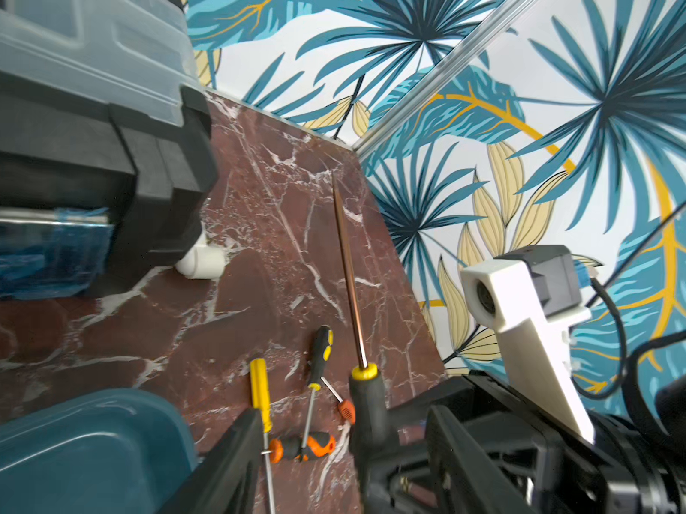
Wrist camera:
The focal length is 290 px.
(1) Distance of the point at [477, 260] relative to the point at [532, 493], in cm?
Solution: 58.4 cm
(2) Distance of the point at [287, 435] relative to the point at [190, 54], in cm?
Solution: 34.0 cm
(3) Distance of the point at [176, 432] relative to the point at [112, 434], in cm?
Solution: 6.1 cm
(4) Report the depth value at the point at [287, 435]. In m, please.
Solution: 0.322 m
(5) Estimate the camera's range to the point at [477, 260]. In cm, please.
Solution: 65.3 cm
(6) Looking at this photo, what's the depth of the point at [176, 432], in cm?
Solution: 20.1 cm
